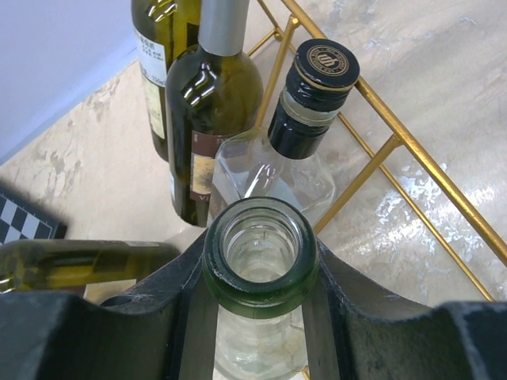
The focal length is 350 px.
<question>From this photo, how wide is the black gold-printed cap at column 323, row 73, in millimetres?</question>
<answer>26</answer>
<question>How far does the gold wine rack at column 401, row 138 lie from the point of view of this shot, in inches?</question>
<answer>5.7</answer>
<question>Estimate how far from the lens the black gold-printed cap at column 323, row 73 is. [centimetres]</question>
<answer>14.0</answer>
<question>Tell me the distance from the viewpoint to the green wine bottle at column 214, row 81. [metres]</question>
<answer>0.234</answer>
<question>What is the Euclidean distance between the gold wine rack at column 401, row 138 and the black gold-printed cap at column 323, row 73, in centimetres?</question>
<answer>4.3</answer>
